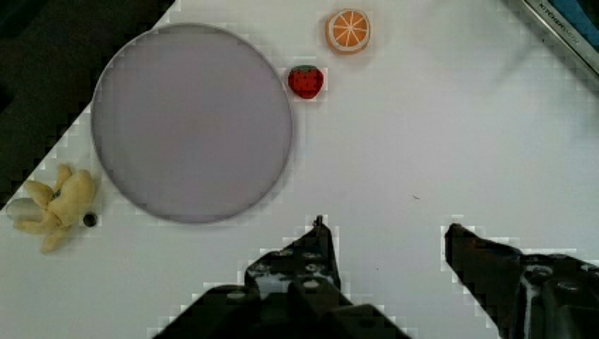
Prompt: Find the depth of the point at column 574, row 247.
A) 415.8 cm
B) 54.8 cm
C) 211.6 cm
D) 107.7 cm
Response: B)

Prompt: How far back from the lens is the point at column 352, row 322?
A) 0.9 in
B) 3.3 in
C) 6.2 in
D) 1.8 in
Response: B)

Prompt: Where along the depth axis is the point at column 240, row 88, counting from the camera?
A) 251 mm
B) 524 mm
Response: B)

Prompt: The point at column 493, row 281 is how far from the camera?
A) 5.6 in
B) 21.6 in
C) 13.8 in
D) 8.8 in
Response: A)

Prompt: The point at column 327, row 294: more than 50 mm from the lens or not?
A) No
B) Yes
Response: B)

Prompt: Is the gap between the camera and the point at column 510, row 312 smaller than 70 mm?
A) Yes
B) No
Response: B)

